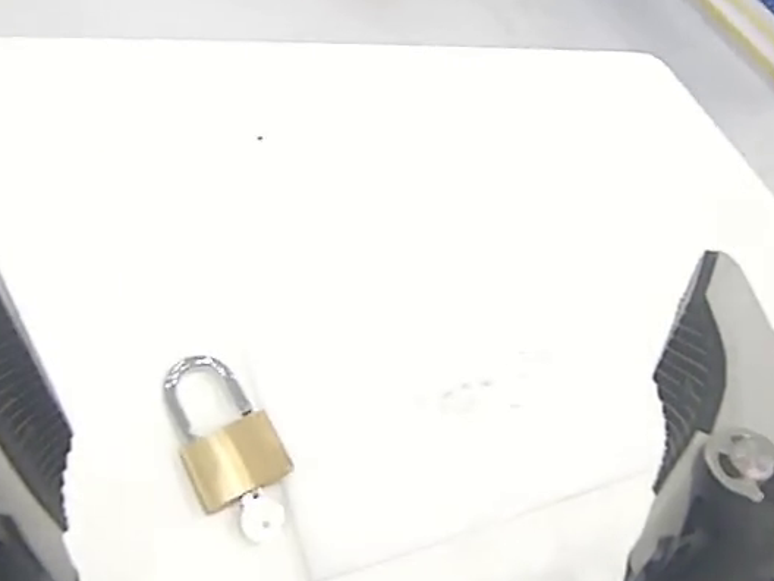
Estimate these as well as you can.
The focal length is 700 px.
Hey, how wide's the lock (centimetres)? Tell me briefly. -> I'd say 4.5 centimetres.
How far back from the lens is the lock (centimetres)? Tell me briefly. -> 32.6 centimetres.
How long is the lock, as best you can tell (centimetres)? Tell me briefly. -> Probably 9.5 centimetres.
